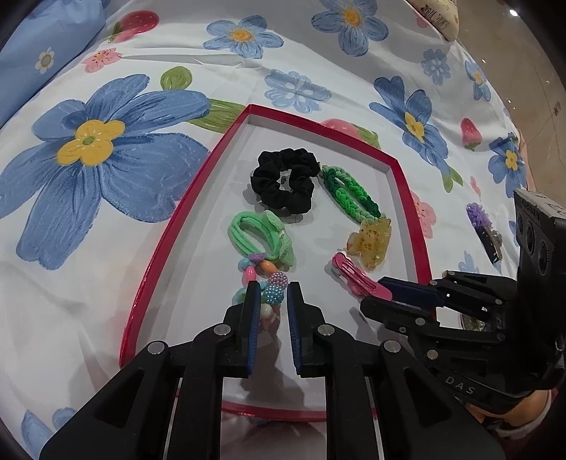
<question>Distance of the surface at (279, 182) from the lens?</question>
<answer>19.4 centimetres.</answer>
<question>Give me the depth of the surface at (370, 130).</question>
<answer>30.2 centimetres.</answer>
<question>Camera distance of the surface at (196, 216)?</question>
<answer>15.6 centimetres.</answer>
